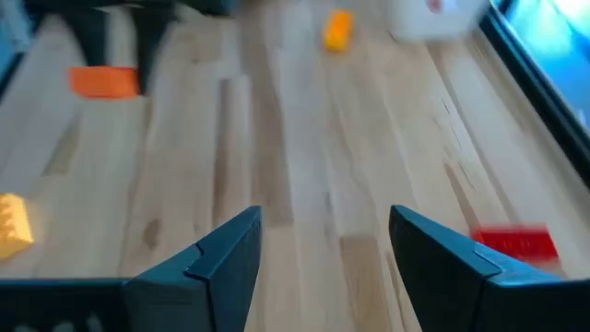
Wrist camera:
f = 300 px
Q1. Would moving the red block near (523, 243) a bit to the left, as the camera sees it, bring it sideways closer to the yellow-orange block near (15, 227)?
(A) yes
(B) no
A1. A

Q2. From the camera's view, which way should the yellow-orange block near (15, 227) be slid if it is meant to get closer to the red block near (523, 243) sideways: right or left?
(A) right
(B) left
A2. A

